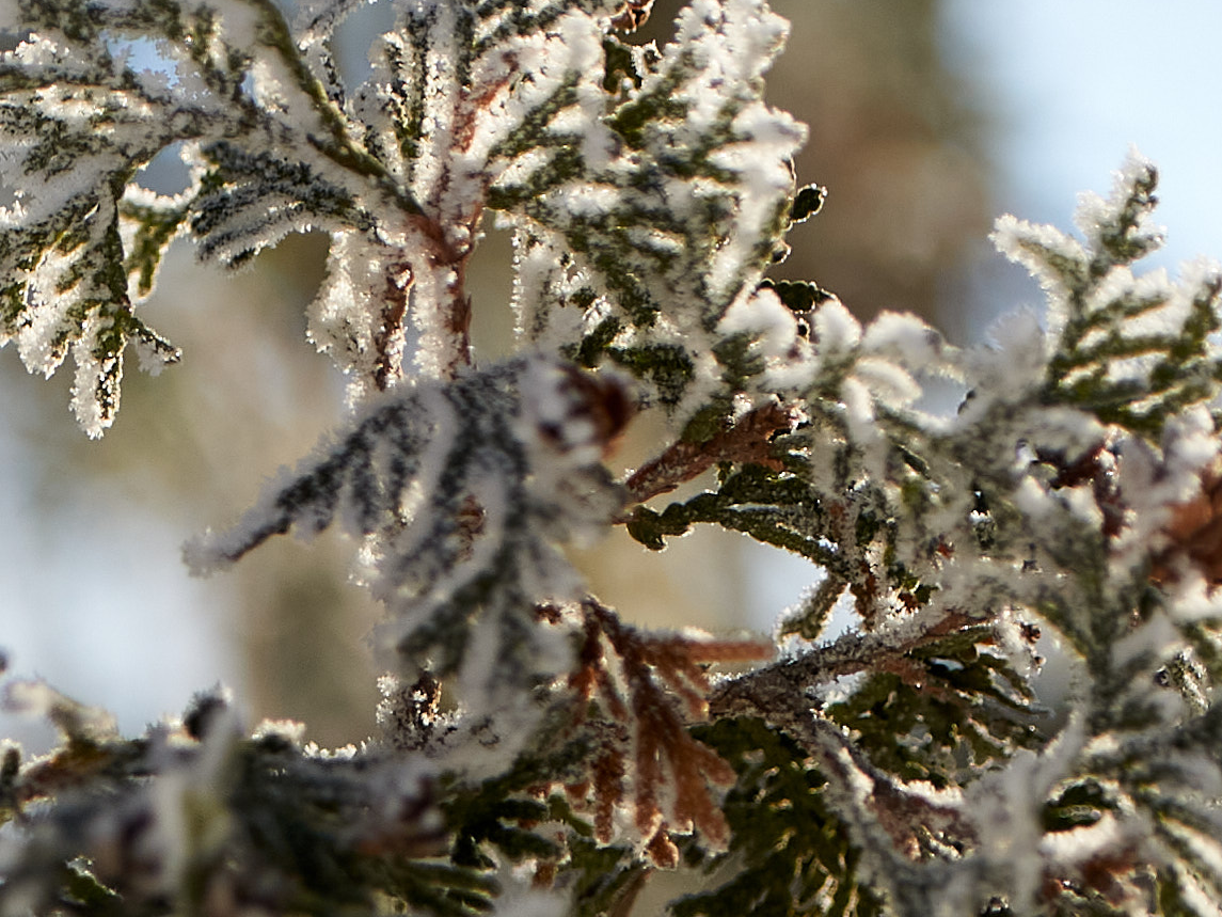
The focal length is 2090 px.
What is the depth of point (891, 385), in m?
0.175
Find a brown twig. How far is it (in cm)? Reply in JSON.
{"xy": [712, 455], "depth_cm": 18.8}
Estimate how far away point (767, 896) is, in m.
0.185
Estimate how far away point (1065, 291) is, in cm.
17.3
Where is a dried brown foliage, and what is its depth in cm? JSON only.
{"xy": [650, 732], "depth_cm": 17.2}
